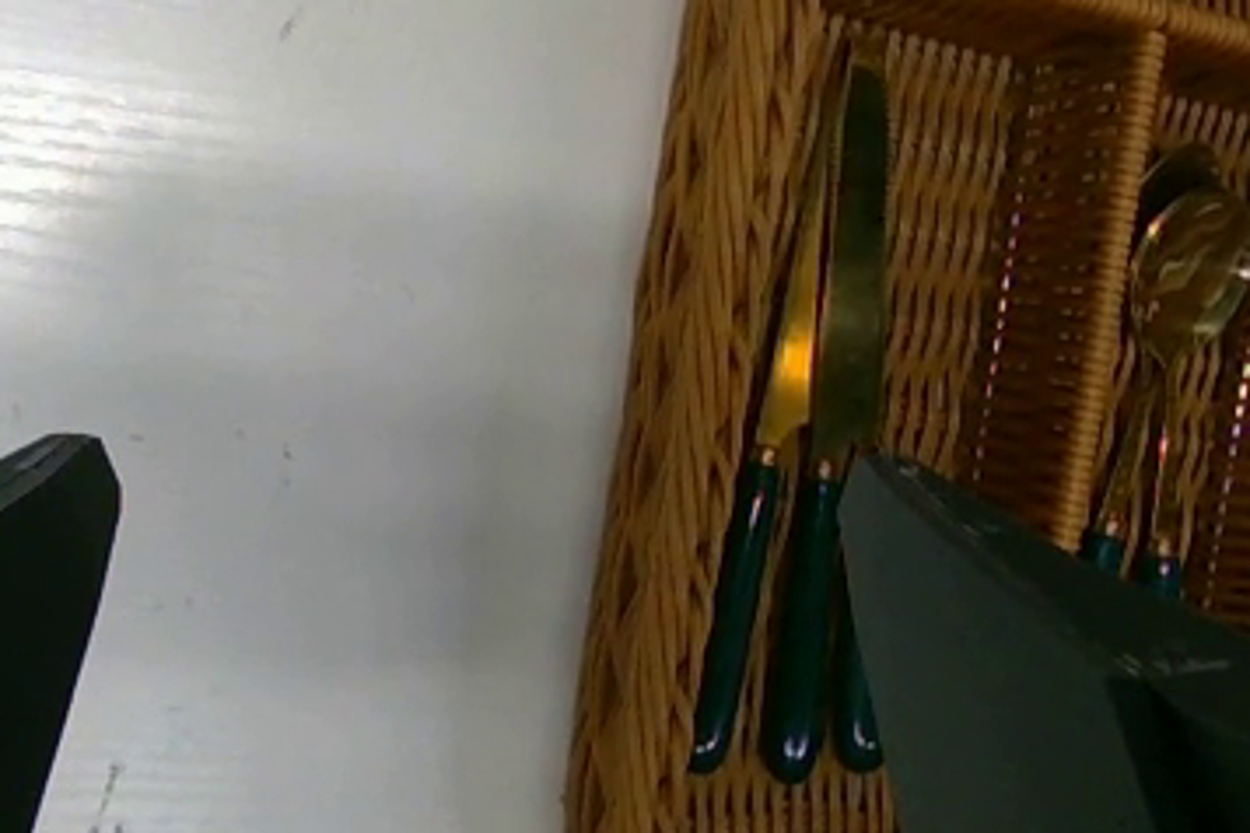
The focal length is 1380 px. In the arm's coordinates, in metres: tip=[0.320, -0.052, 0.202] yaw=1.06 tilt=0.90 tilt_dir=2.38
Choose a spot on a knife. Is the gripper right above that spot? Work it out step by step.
Knife: at (782, 411)
Going straight down, the gripper lands at: (269, 373)
Offset right in the picture: about 0.129 m
Offset up in the picture: about -0.011 m
Picture right, in the arm's axes = (cos(yaw), sin(yaw)) = (cos(1.06), sin(1.06)) = (0.489, 0.872)
Picture up, in the arm's axes = (-sin(yaw), cos(yaw)) = (-0.872, 0.489)
Move = offset right * picture right + offset up * picture up = 0.129 * (0.489, 0.872) + (-0.011) * (-0.872, 0.489) = (0.073, 0.107) m
Goal = tip + move = (0.320, -0.052) + (0.073, 0.107) = (0.393, 0.055) m
Length of the move = sqrt(0.073^2 + 0.107^2) = 0.130 m
Lined up (within 0.02 m)? 0.130 >= 0.02, so no
